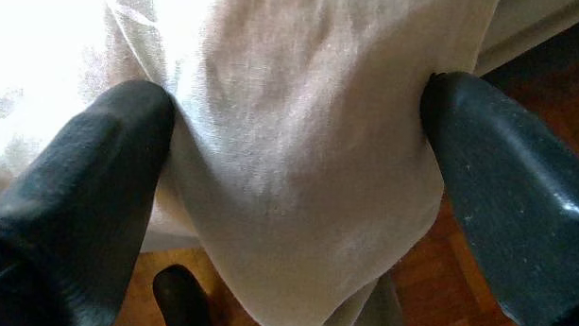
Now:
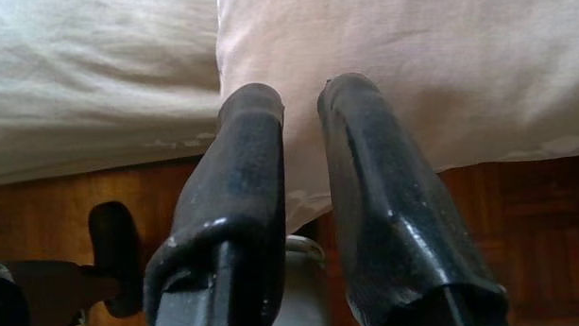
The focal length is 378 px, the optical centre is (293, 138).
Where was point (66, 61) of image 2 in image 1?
hidden
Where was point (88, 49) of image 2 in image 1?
hidden
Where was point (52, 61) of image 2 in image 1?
hidden
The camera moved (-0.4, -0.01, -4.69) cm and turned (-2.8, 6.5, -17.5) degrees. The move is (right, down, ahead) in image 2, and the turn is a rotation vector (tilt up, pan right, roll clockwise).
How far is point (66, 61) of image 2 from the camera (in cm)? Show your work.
Same point in image 1: hidden, so can't triangulate
Depth: about 26.3 cm
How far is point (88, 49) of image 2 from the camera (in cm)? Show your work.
Same point in image 1: hidden, so can't triangulate
Depth: about 26.1 cm
